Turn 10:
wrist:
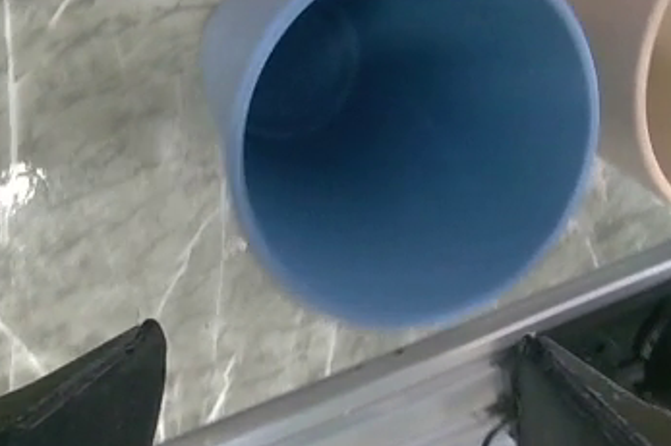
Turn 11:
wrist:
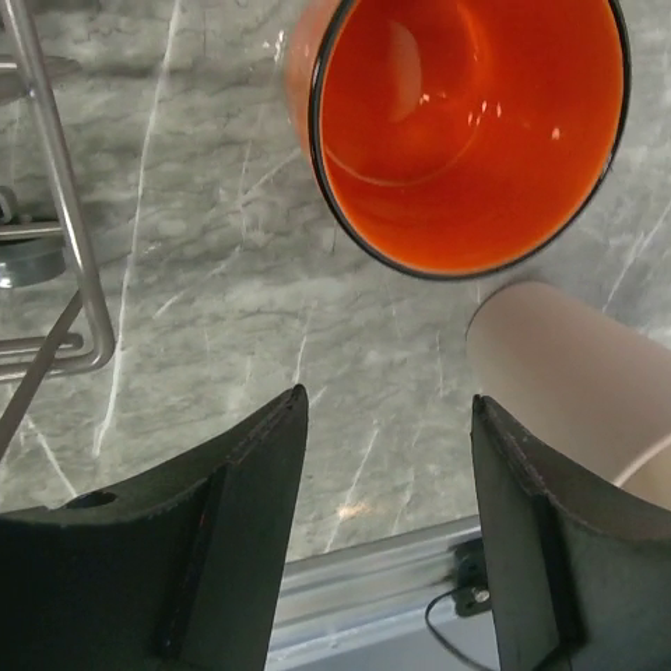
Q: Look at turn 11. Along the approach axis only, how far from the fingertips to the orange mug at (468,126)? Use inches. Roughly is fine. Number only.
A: 5
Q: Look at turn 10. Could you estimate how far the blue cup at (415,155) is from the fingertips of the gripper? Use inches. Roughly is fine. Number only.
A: 4
